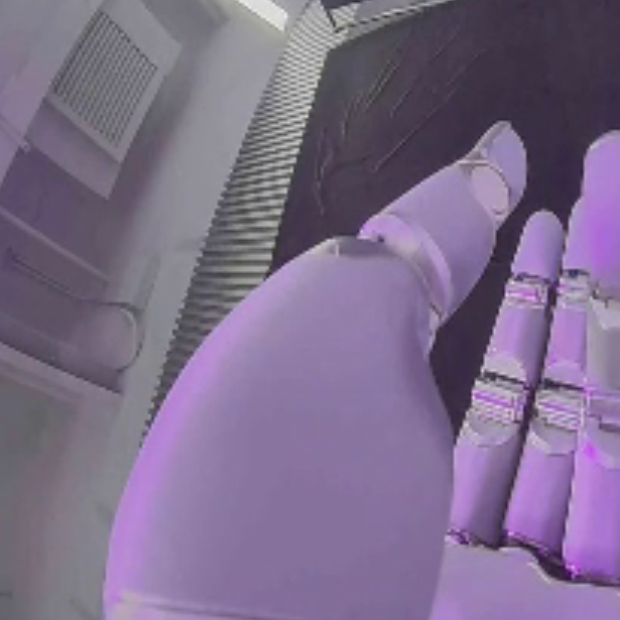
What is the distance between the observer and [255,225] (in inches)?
51.46

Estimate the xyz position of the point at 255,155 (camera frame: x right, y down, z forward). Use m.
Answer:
(-0.209, -0.445, 1.475)

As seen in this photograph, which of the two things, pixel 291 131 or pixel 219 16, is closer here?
pixel 291 131

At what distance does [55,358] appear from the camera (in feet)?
5.21

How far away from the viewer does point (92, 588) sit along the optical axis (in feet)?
4.39

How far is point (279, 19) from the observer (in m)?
1.76

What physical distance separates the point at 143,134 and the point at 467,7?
1486 mm

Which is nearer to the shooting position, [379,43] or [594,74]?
[594,74]

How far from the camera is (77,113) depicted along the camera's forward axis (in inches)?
64.02

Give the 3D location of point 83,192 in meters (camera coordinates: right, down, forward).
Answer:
(-1.031, -0.406, 1.718)

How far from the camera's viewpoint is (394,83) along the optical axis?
3.604 ft

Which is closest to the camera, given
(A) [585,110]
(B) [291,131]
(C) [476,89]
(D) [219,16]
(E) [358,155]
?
(A) [585,110]

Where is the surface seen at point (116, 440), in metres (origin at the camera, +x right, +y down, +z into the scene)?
(-0.759, 0.389, 1.505)

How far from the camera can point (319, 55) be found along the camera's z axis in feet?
4.76

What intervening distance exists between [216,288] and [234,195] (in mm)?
301

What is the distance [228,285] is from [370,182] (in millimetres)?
535

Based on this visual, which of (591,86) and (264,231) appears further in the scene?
(264,231)

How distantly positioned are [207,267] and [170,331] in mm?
232

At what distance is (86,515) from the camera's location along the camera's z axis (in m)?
1.43

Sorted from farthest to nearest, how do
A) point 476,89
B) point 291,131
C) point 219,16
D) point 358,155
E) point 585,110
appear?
point 219,16
point 291,131
point 358,155
point 476,89
point 585,110

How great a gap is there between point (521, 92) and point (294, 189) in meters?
0.68

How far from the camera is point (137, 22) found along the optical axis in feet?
5.72

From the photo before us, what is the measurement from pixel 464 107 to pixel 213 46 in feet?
5.48
